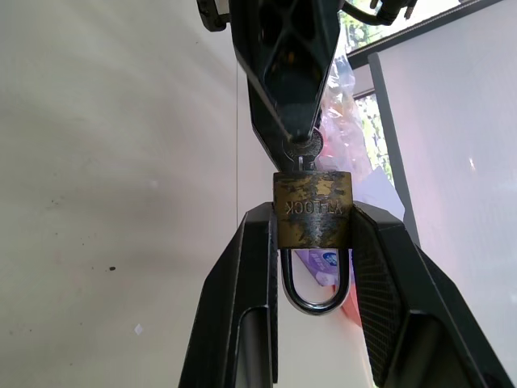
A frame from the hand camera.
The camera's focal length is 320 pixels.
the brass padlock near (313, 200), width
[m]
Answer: The width of the brass padlock near (313, 200) is 0.02 meters.
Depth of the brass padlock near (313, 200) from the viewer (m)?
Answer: The brass padlock near (313, 200) sits 0.10 meters from the camera.
